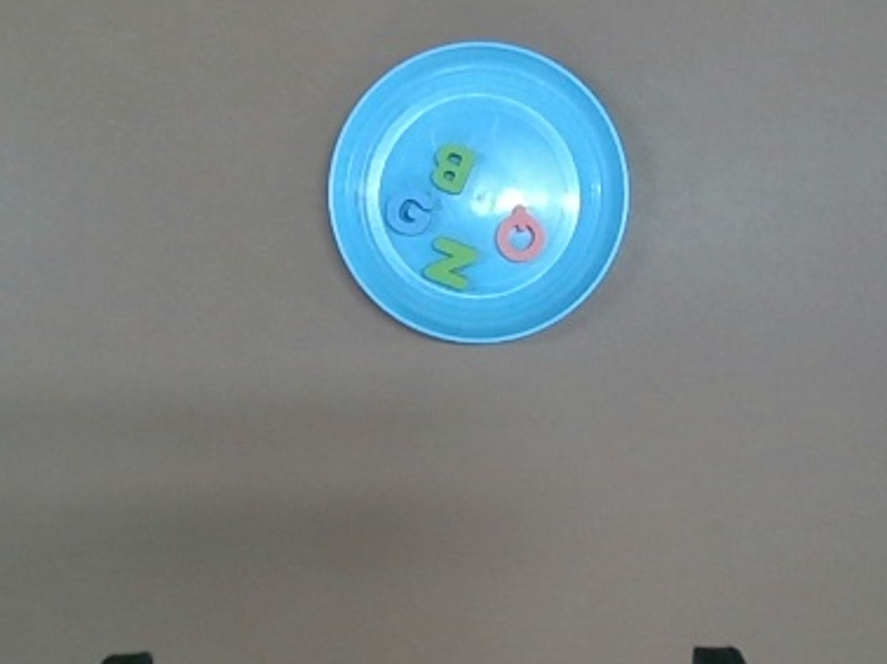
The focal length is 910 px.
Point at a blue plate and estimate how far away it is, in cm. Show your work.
Position in the image: (550, 120)
Opposite edges: (372, 299), (586, 85)
Span in the image = √((586 - 372)² + (299 - 85)²) = 303 px
Actual span ≈ 20.1 cm
Depth = focal length · actual span / span in the image = 910 · 20.1 / 303 = 60.4 cm
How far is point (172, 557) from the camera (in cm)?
64.0
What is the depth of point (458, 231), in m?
0.618
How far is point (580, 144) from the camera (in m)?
0.610
